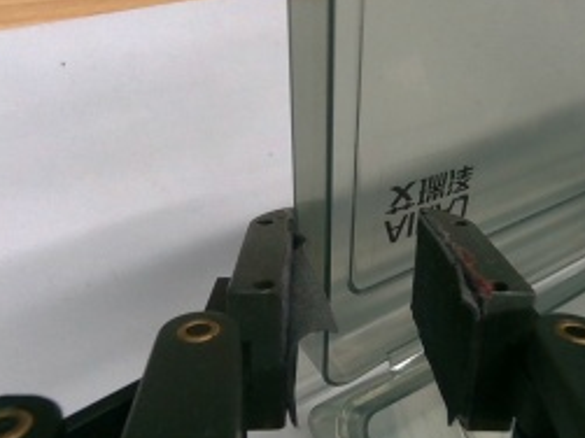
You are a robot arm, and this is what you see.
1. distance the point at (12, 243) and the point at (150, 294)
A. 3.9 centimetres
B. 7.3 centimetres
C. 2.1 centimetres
A
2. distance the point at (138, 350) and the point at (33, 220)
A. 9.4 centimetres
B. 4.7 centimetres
B
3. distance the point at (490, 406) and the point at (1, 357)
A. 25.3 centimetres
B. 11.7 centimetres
B
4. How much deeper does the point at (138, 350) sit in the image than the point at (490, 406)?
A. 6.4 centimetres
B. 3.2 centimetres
A
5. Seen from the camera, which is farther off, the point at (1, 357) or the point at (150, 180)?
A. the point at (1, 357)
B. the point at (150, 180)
B
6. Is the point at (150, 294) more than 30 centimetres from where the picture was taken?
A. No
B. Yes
A
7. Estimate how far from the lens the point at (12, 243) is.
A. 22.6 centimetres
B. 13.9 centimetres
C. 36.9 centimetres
B
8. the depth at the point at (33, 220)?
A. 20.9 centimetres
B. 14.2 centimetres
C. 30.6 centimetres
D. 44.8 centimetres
B
